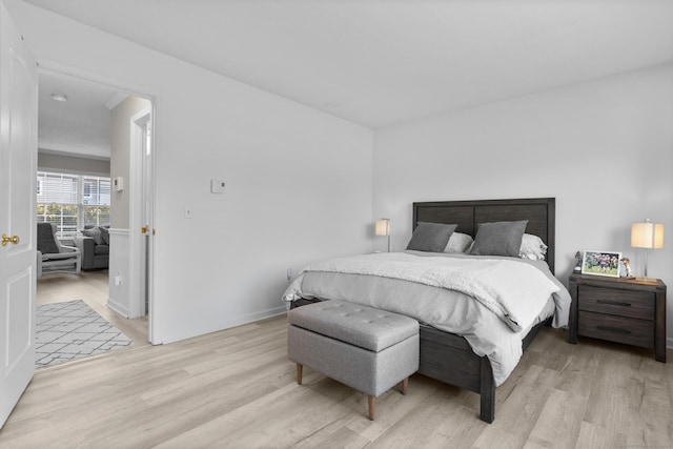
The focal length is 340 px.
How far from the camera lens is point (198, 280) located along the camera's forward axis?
3162 mm

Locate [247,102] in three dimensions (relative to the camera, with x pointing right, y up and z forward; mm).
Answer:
(-912, 1251, 3520)

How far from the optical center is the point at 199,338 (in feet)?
10.2

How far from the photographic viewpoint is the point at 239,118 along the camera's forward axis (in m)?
3.45

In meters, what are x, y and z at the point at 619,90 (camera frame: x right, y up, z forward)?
(2.64, 1.24, 3.20)

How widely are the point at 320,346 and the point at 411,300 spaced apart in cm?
64

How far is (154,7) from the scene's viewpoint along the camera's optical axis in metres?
2.28

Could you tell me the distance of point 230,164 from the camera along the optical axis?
338 cm

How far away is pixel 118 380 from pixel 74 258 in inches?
196

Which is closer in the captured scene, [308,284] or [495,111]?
[308,284]

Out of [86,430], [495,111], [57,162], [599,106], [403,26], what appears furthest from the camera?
[57,162]

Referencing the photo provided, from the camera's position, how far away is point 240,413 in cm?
187

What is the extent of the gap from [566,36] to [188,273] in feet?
11.8

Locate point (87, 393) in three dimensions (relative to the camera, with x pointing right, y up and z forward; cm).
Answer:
(-150, -102, 208)

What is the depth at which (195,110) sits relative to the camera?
3.11m

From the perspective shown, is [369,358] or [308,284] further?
[308,284]

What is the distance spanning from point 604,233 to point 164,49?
427 centimetres

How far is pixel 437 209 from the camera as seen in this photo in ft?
14.4

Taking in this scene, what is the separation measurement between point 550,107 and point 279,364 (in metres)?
3.63

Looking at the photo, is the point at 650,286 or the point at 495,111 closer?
the point at 650,286

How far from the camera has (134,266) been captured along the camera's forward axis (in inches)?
142

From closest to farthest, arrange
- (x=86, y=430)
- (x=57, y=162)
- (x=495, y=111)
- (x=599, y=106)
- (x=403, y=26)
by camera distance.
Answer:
(x=86, y=430), (x=403, y=26), (x=599, y=106), (x=495, y=111), (x=57, y=162)

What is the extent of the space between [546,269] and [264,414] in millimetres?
2768
